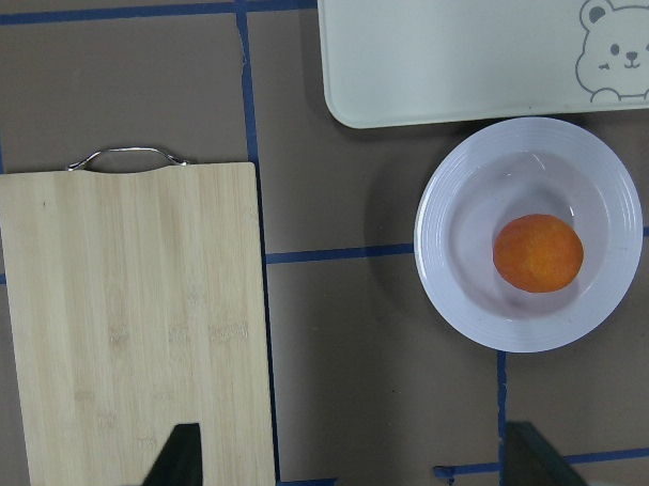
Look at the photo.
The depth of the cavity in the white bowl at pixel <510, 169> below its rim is 2.9 cm.
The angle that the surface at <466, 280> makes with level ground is 33°.
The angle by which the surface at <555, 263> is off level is 5°.
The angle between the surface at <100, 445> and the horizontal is 2°.
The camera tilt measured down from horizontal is 84°.
